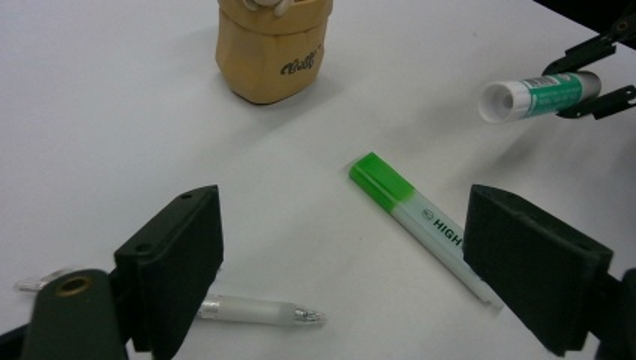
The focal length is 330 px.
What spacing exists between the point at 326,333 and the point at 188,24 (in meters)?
0.285

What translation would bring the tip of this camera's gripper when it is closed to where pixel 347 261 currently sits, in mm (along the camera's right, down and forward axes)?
(8, 41, 80)

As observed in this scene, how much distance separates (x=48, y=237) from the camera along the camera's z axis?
0.570ft

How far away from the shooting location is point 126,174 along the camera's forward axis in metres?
0.202

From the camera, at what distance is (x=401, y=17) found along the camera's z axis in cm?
36.3

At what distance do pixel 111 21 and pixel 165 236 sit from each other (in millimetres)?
300

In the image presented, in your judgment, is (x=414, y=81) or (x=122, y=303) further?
(x=414, y=81)

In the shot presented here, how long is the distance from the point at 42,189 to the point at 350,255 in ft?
0.605

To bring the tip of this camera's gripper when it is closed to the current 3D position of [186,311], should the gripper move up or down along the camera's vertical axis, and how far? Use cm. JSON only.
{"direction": "down", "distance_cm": 2.3}

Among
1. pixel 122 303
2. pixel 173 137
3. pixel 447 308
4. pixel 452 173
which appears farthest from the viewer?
pixel 452 173

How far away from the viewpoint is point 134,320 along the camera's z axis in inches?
2.62

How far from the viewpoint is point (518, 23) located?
0.396m

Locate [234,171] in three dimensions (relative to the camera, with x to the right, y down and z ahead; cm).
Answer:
(-5.5, -0.6, 21.6)

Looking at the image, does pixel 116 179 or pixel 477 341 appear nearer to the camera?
pixel 477 341

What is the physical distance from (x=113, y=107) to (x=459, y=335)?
0.268 meters

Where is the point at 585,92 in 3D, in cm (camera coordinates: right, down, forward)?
(17.7, -5.8, 21.4)

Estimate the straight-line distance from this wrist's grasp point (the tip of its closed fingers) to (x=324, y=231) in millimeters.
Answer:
92

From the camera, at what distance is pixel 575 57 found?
213 mm

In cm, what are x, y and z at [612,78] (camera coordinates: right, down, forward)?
(32.1, -11.1, 35.2)

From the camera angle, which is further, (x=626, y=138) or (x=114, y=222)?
(x=626, y=138)

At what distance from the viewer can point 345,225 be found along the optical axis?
207mm

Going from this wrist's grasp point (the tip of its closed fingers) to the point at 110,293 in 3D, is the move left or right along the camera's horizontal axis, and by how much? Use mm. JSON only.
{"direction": "left", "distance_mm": 48}

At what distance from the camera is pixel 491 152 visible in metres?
0.264

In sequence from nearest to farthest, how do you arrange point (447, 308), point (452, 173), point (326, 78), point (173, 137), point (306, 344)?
1. point (306, 344)
2. point (447, 308)
3. point (173, 137)
4. point (452, 173)
5. point (326, 78)

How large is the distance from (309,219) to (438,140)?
0.131m

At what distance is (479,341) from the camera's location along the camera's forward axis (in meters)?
0.179
